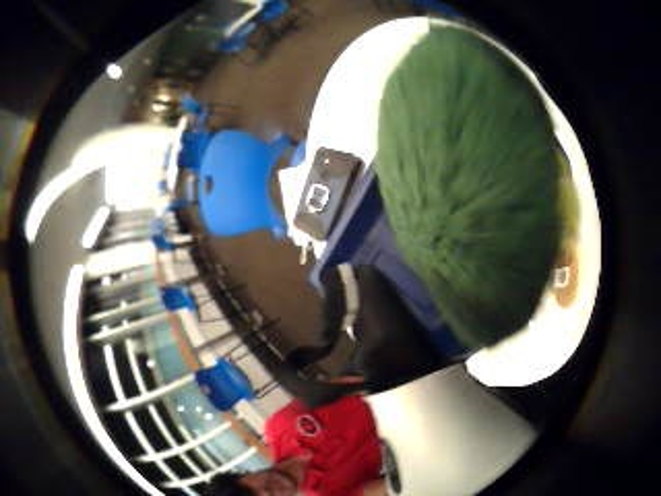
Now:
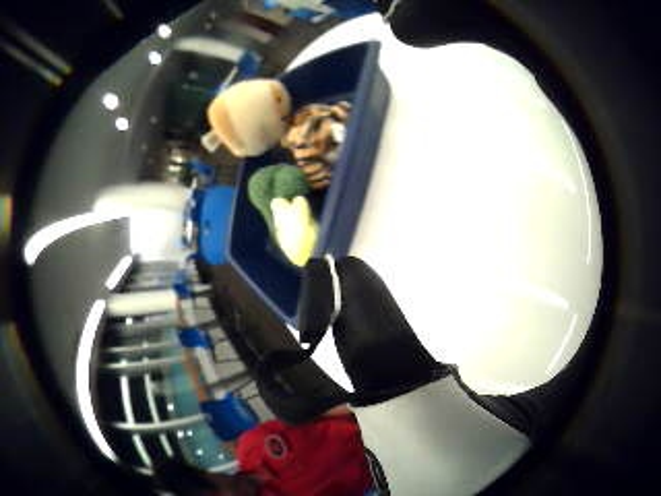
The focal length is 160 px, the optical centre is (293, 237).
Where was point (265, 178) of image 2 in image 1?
moved
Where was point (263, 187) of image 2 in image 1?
moved
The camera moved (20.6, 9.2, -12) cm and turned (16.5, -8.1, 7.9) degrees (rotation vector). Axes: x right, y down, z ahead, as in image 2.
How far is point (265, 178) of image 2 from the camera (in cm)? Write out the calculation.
In image 1: it moved, so can't triangulate
Depth by eye ~ 18.9 cm
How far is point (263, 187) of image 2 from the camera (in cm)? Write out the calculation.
In image 1: it moved, so can't triangulate
Depth by eye ~ 18.9 cm
